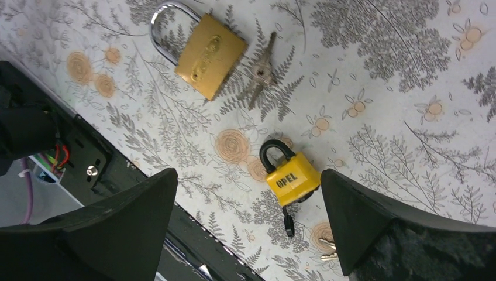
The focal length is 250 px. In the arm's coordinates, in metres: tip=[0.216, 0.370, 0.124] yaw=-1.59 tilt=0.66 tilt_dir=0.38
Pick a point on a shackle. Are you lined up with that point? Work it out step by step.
Shackle: at (276, 143)
Going straight down, the gripper lands at: (283, 131)
Gap right in the image ≈ -0.004 m
Gap up in the image ≈ -0.010 m
Image right, in the arm's axes = (cos(yaw), sin(yaw)) = (cos(-1.59), sin(-1.59)) = (-0.019, -1.000)
Image up, in the arm's axes = (-sin(yaw), cos(yaw)) = (1.000, -0.019)
Move = gap right * image right + gap up * image up = -0.004 * (-0.019, -1.000) + (-0.010) * (1.000, -0.019) = (-0.010, 0.004) m
New position = tip + move = (0.216, 0.370) + (-0.010, 0.004) = (0.206, 0.374) m
Length of the move = sqrt((-0.010)^2 + 0.004^2) = 0.011 m
Lined up (within 0.02 m)? 0.011 < 0.02, so yes
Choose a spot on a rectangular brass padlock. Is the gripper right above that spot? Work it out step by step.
Rectangular brass padlock: at (214, 50)
Going straight down, the gripper lands at: (283, 131)
Gap right in the image ≈ -0.065 m
Gap up in the image ≈ 0.079 m
Image right, in the arm's axes = (cos(yaw), sin(yaw)) = (cos(-1.59), sin(-1.59)) = (-0.019, -1.000)
Image up, in the arm's axes = (-sin(yaw), cos(yaw)) = (1.000, -0.019)
Move = gap right * image right + gap up * image up = -0.065 * (-0.019, -1.000) + 0.079 * (1.000, -0.019) = (0.080, 0.063) m
New position = tip + move = (0.216, 0.370) + (0.080, 0.063) = (0.296, 0.433) m
Length of the move = sqrt(0.080^2 + 0.063^2) = 0.102 m
Lined up (within 0.02 m)? 0.102 >= 0.02, so no
